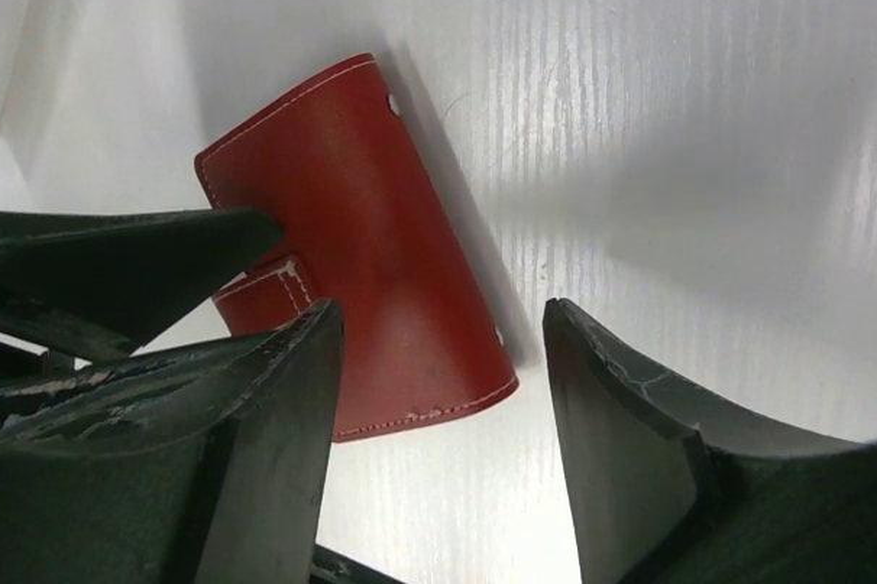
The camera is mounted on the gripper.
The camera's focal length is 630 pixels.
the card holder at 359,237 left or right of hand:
left
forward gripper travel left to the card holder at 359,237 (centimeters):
3.1
